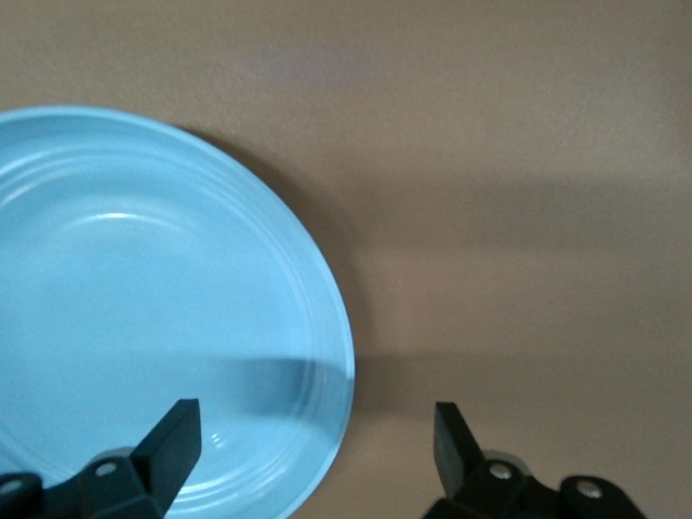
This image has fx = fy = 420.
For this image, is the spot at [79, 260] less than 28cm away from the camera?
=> Yes.
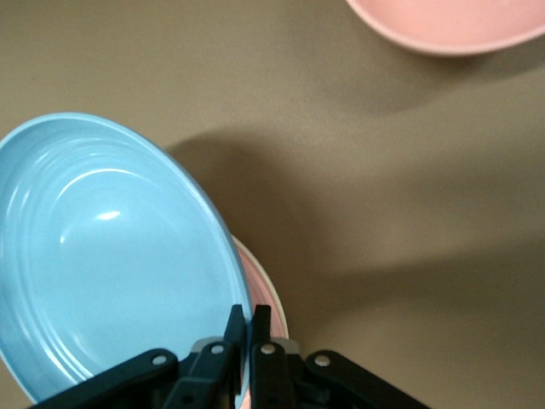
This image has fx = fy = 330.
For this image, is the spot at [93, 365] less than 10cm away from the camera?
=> No.
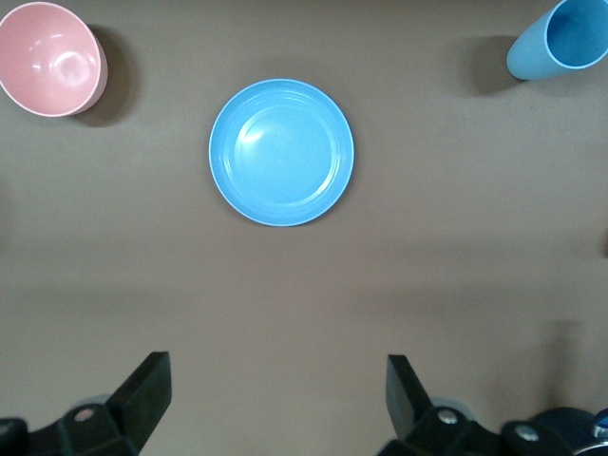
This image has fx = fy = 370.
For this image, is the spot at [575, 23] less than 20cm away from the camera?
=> No.
